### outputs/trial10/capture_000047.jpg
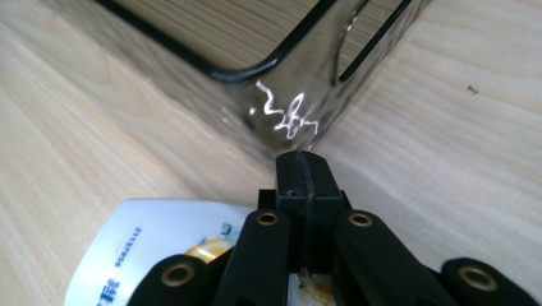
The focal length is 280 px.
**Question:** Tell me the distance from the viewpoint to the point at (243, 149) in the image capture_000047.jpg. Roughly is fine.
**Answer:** Approximately 5 inches.

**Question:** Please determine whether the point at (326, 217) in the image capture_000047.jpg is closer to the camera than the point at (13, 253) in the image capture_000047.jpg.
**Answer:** yes

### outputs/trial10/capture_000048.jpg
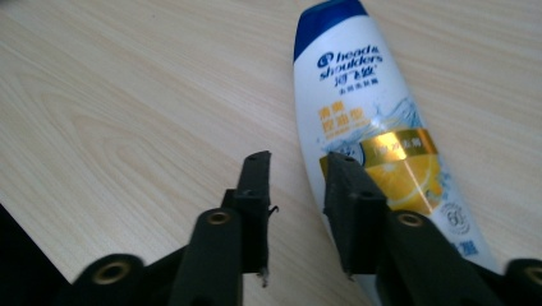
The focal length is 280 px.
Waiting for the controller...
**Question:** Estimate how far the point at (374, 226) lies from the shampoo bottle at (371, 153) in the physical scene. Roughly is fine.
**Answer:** Estimated: 2 inches.

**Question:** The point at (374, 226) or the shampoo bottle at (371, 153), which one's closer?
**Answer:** That would be the point at (374, 226).

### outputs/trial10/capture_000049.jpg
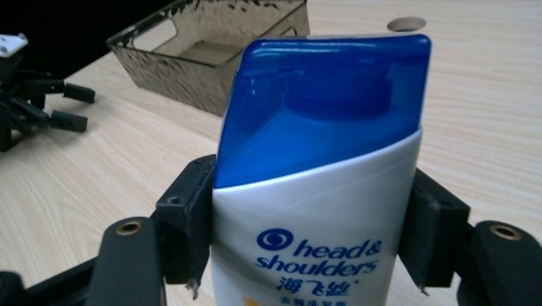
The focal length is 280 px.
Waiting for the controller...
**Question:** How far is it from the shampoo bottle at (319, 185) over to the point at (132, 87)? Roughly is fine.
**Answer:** 19 inches or so.

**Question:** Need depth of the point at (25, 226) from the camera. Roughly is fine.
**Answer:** Depth: 11 inches.

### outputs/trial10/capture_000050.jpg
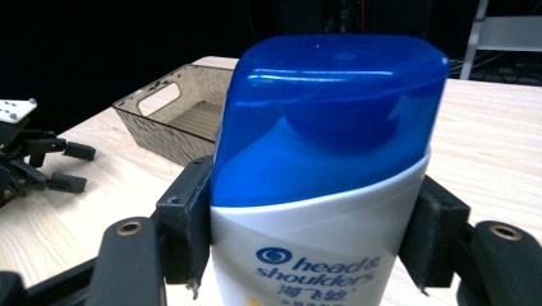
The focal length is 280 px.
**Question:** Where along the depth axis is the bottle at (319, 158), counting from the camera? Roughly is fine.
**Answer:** The depth is 2 inches.

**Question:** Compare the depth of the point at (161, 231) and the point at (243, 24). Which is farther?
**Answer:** The point at (243, 24) is further away.

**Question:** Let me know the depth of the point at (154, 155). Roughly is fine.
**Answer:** About 17 inches from the camera.

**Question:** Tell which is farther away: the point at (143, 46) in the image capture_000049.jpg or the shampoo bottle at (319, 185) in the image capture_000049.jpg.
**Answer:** Probably the point at (143, 46) in the image capture_000049.jpg.

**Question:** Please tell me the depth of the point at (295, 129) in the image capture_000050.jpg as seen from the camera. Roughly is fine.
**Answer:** 2 inches.

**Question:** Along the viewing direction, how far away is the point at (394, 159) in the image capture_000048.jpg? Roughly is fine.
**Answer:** Depth: 4 inches.

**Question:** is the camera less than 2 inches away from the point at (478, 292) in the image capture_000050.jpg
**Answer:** no

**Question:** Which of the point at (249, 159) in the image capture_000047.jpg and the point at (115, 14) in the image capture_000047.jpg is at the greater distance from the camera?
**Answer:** the point at (249, 159) in the image capture_000047.jpg

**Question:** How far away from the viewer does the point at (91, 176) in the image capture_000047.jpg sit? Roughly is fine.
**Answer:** 6 inches.

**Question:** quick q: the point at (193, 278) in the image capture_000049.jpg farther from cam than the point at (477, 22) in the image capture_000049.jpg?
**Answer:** no

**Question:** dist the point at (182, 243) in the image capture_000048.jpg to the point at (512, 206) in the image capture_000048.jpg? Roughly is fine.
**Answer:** 7 inches or so.

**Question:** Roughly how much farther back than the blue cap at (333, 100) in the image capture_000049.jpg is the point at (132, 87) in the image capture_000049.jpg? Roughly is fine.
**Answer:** Close to 16 inches.

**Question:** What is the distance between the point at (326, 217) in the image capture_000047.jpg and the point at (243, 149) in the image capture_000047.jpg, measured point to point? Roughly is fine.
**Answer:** The distance is about 3 inches.

